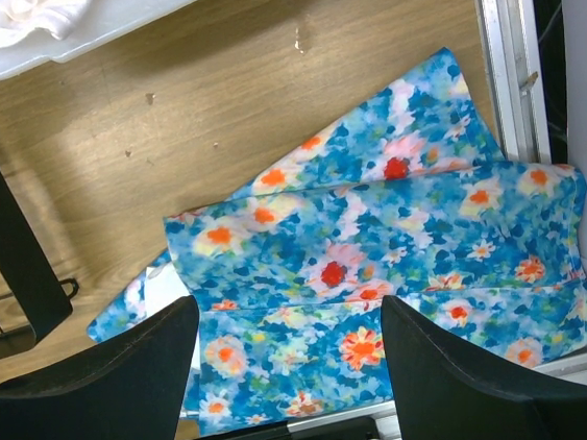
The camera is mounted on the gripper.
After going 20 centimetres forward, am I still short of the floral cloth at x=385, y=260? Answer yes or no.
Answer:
no
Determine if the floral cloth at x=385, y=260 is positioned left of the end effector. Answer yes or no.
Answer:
no
